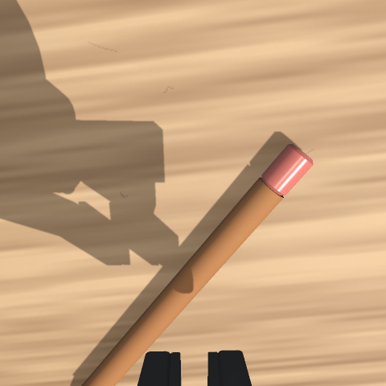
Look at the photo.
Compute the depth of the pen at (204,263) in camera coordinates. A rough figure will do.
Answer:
Roughly 112 millimetres.
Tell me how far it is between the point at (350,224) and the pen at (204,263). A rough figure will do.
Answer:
Somewhere around 50 millimetres.
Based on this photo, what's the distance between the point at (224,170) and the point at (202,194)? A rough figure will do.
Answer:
~11 millimetres
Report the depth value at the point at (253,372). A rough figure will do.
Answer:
I'd say 137 millimetres.
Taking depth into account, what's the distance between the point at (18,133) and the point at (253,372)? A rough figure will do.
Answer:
119 millimetres or so.
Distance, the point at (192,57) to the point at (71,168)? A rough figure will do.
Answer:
That's roughly 50 millimetres.
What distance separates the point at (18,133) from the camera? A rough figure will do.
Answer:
I'd estimate 109 millimetres.
